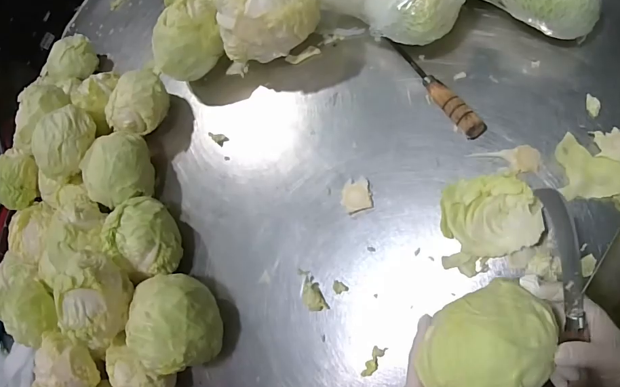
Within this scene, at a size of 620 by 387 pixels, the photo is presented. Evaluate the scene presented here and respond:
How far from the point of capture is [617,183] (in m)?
0.371

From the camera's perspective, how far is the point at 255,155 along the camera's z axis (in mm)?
604

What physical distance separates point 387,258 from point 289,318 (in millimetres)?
152

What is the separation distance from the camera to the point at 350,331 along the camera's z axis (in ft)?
1.566

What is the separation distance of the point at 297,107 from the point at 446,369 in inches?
16.69

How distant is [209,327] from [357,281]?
0.645 ft

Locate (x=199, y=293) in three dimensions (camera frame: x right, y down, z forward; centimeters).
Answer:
(-14.7, 12.1, 51.3)

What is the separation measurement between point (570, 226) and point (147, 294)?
482mm

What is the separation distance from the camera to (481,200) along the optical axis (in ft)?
1.415

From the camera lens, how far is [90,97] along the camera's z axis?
0.721 m

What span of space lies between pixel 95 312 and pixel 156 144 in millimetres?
336

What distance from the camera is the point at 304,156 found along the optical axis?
1.856 feet

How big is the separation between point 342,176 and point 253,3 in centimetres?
27.5

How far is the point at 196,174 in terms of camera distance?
652mm

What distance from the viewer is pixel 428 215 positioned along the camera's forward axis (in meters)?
0.467

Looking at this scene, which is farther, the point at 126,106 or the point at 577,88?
the point at 126,106

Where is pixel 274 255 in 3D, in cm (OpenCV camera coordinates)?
(-4.8, 7.9, 54.7)

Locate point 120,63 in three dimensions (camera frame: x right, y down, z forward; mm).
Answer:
(-480, -311, 911)

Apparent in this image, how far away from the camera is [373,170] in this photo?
0.517 m
